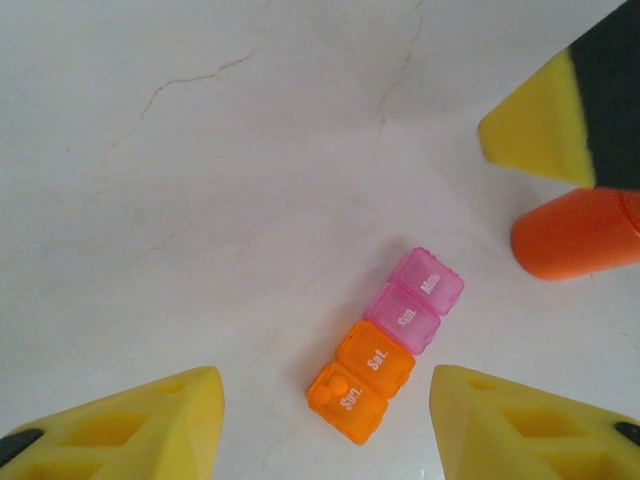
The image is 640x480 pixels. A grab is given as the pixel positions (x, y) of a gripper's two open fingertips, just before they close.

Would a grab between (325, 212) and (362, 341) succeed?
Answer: No

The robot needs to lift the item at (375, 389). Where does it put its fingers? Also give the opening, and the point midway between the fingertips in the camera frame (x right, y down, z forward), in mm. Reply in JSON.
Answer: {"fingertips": [[341, 306], [422, 370]], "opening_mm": 63, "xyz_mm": [38, 61, 241]}

